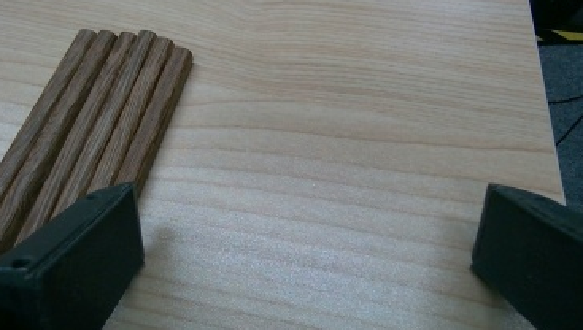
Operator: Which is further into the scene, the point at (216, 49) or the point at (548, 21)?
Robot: the point at (548, 21)
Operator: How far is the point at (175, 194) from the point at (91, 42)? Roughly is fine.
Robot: 3 inches
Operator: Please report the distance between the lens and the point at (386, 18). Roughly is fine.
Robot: 6 inches
